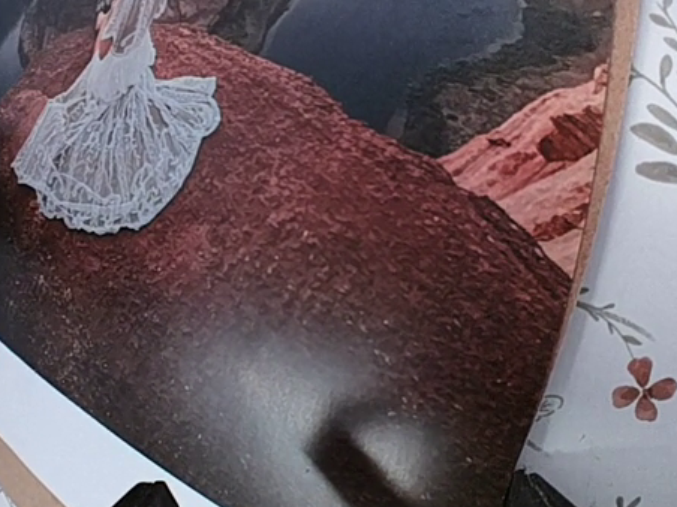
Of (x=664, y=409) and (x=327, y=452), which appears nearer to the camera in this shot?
(x=664, y=409)

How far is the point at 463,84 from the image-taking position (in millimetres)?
100

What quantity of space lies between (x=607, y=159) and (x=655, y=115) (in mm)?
15

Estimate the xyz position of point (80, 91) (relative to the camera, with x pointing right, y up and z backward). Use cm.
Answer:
(-9.3, 5.8, -16.3)

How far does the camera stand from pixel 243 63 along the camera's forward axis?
0.13 metres

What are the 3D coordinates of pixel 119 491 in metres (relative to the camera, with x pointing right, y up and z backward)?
(-0.074, -0.081, -0.149)

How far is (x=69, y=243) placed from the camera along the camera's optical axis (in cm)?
16.1

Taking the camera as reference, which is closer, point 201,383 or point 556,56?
point 556,56

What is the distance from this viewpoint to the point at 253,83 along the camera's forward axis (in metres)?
0.12

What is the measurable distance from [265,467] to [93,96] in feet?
0.44

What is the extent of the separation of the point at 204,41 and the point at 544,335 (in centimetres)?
11.6

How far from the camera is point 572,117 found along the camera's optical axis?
8.9 centimetres

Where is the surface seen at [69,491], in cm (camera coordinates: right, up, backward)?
(-10.4, -9.3, -16.5)

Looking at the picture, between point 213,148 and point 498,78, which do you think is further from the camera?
point 213,148

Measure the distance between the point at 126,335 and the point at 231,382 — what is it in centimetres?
4.3

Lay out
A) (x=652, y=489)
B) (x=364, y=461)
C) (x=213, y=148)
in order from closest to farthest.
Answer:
(x=652, y=489) → (x=364, y=461) → (x=213, y=148)

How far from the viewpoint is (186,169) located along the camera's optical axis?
135 millimetres

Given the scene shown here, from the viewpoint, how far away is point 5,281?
187mm

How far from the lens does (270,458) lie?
4.70 inches

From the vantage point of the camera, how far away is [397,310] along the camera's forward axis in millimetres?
106

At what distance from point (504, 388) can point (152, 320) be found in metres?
0.10

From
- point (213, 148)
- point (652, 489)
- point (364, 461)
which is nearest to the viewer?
point (652, 489)

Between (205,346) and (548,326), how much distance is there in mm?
85
